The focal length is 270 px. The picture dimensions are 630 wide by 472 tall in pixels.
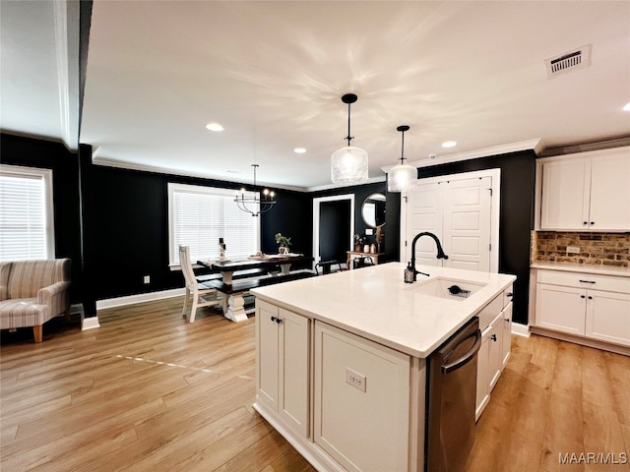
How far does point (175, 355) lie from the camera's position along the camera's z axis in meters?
2.76

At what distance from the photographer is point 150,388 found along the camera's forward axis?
2203mm

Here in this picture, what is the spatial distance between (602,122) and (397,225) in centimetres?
249

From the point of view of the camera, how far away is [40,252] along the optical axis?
3590mm

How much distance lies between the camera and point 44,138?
3420mm

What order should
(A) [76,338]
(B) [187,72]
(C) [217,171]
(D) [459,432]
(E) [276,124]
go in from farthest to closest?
(C) [217,171]
(A) [76,338]
(E) [276,124]
(B) [187,72]
(D) [459,432]

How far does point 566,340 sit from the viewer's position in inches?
124

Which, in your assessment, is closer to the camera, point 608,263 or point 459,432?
point 459,432

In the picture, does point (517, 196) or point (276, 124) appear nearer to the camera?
point (276, 124)

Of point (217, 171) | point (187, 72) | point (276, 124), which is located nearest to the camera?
point (187, 72)

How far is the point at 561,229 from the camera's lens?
10.6ft

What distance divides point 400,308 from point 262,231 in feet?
16.5

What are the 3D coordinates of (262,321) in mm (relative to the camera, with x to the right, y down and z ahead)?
(-361, 584, 1822)

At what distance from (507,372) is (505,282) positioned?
1009 millimetres

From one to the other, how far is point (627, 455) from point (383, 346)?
5.96ft

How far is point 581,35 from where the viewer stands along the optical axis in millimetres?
1395

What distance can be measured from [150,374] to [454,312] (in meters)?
2.60

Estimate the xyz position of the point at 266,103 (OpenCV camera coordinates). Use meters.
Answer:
(-0.39, -1.07, 2.15)

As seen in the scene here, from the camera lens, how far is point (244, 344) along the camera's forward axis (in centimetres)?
302

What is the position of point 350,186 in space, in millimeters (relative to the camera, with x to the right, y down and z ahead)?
(815, -1128, 6031)

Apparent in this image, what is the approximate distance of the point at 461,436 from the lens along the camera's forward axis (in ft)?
4.40

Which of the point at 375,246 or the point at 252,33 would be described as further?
the point at 375,246

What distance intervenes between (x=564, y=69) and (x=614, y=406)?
2.45 metres
